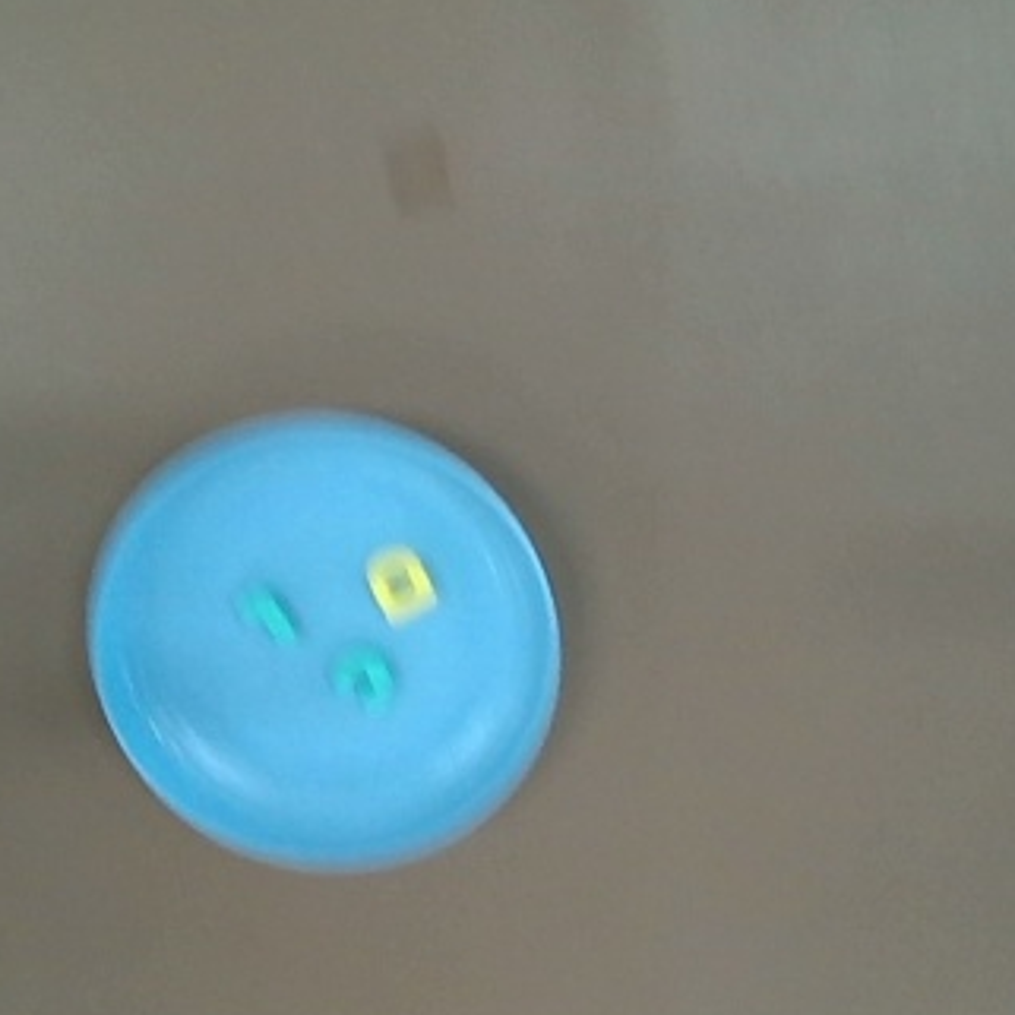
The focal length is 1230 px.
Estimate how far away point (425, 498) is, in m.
0.52
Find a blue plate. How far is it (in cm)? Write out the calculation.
Location: (327, 627)
Edge pixels: (90, 641), (558, 641)
Size in pixels = 558 - 90 = 468 px
Real size: about 19.7 cm
Distance from the camera = focal length * real size / size in pixels = 1230 * 19.7 / 468 = 51.8 cm
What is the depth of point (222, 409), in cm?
51.1
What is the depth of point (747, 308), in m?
0.50
